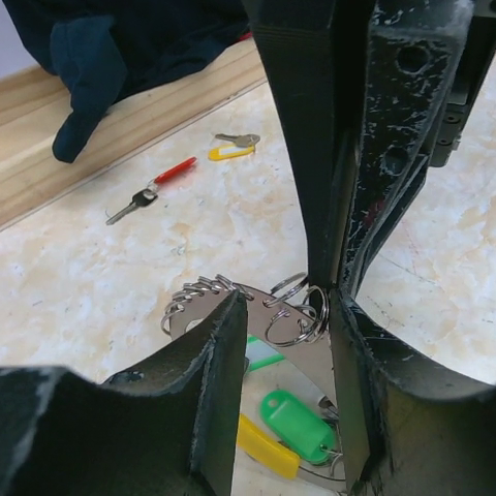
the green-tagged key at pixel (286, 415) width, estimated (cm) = 2
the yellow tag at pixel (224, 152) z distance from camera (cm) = 42
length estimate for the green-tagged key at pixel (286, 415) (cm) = 5
